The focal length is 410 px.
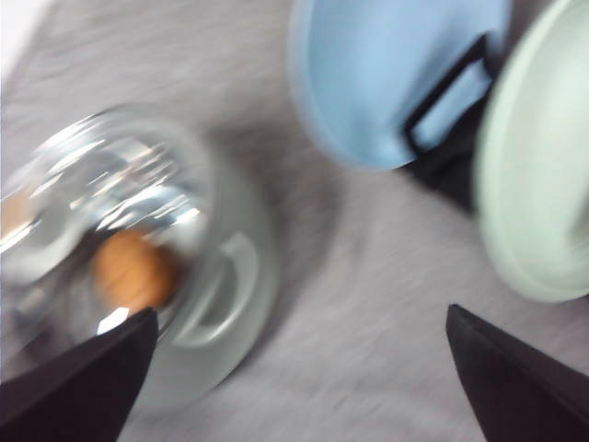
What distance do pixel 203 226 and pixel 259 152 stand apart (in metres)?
0.20

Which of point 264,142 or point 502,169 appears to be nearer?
point 502,169

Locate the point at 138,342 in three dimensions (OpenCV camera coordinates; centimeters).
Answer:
(-4.0, 3.0, 10.3)

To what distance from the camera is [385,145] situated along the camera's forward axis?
36.4 centimetres

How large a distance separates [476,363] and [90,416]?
0.286ft

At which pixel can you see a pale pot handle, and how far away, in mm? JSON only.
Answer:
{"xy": [225, 294], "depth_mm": 299}

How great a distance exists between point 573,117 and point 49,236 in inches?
14.06

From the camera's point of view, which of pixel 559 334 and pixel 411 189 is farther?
pixel 411 189

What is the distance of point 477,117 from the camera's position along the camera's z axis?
36.6 cm

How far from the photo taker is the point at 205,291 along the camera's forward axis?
289mm

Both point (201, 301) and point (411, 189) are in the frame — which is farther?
point (411, 189)

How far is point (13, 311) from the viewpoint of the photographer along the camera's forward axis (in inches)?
14.47

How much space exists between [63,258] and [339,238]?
228 mm

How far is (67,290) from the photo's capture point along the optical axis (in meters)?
0.41

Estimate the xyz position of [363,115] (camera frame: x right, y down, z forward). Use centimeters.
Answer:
(5.1, -8.8, 35.0)

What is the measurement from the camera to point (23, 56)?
77.9 cm

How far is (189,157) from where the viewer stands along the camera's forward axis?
321mm

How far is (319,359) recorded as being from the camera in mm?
362
